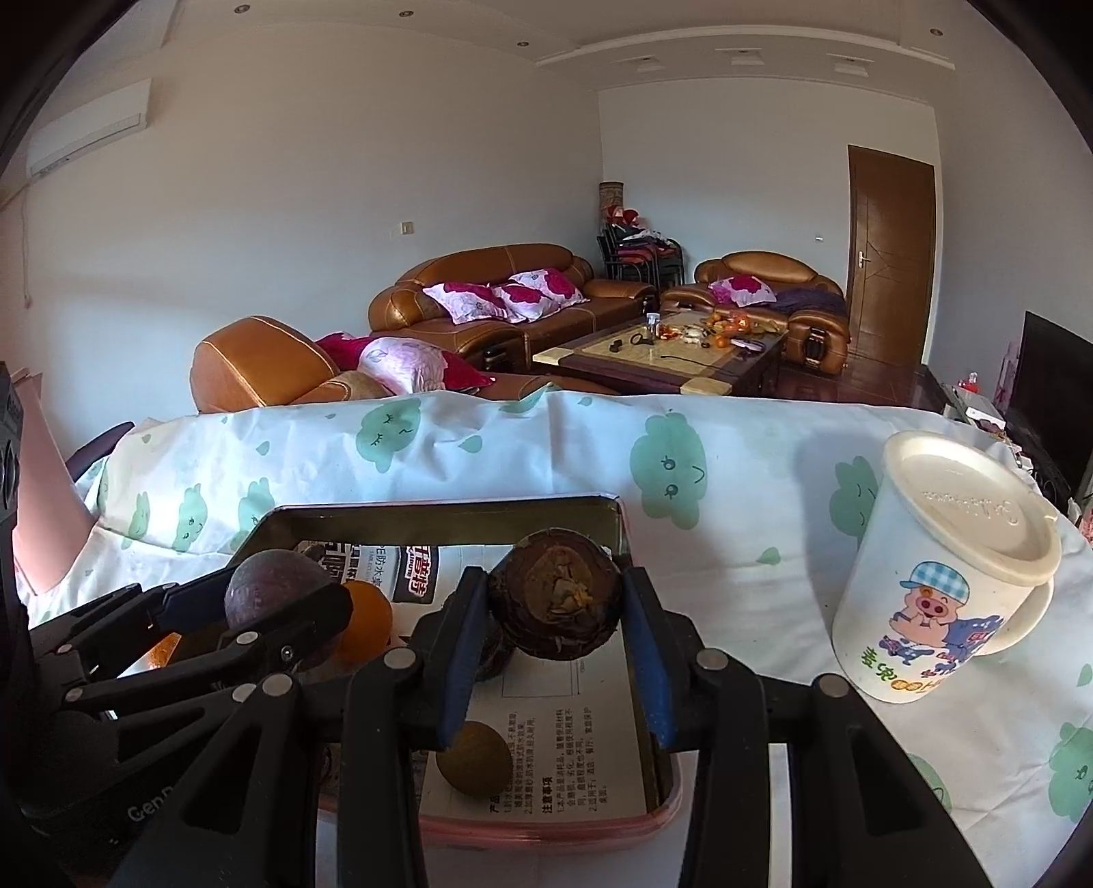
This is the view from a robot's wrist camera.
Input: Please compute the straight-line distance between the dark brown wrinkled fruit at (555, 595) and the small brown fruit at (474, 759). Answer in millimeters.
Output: The distance separating the dark brown wrinkled fruit at (555, 595) and the small brown fruit at (474, 759) is roughly 69 millimetres.
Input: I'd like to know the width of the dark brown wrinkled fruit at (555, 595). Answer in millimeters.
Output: The width across the dark brown wrinkled fruit at (555, 595) works out to 36 millimetres.
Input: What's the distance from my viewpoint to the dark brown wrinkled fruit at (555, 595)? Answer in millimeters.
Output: The dark brown wrinkled fruit at (555, 595) sits 106 millimetres from the camera.
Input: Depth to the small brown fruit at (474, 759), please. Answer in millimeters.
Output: Seen from the camera, the small brown fruit at (474, 759) lies at a depth of 114 millimetres.
